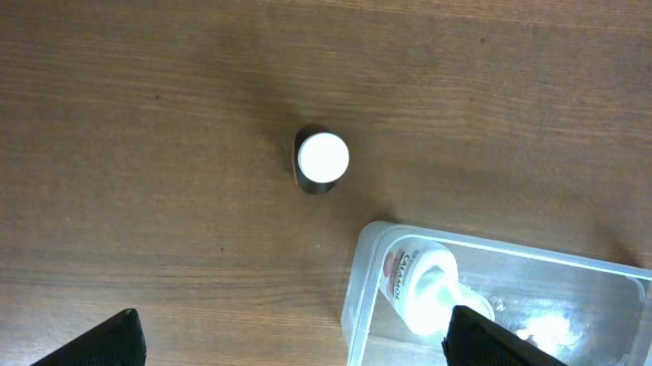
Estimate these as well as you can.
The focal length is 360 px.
Prompt: If the robot finishes with the white bottle at (422, 289) and moves on to the white cap at (323, 153), is its sideways motion in the image to the right or left?
Response: Left.

Prompt: To separate the white cap at (323, 153) from the white bottle at (422, 289) by inserting the gripper between them, on which side of the white cap at (323, 153) does it enter in the image, right or left?
Response: Right.

Prompt: Sweeping a ruler's edge bottom-to-top across the picture, which object does it meet first, the white bottle at (422, 289) or the white cap at (323, 153)?
Response: The white bottle.

